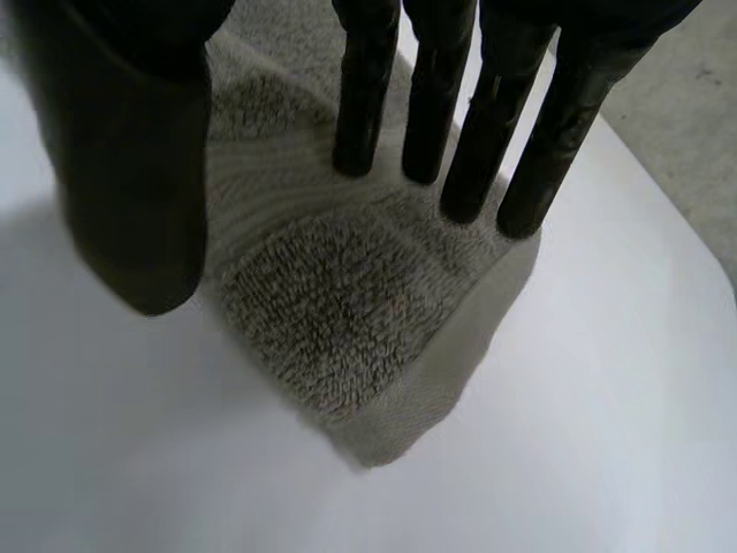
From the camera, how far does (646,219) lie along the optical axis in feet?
1.508

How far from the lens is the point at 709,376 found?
36.3 centimetres

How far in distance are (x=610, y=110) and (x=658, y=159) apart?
8.8cm

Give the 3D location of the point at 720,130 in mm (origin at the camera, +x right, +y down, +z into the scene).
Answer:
(422, -168, 533)

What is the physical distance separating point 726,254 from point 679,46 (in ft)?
0.877

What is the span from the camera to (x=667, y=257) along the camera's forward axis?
43.9 cm

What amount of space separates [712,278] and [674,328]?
22.9 cm

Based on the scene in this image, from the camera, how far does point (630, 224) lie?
0.418 metres

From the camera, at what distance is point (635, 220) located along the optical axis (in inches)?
17.15

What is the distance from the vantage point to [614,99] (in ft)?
1.878

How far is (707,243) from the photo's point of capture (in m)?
0.588

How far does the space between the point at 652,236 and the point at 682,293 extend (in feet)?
0.200

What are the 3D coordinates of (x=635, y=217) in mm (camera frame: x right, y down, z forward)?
(265, -54, 441)

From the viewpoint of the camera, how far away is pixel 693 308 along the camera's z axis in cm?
41.6

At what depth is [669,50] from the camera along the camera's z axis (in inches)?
20.63

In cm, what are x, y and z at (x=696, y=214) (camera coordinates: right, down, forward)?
(43.0, -7.5, 58.2)

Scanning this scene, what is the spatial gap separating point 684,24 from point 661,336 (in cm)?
39.9

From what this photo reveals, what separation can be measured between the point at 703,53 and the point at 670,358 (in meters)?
0.397
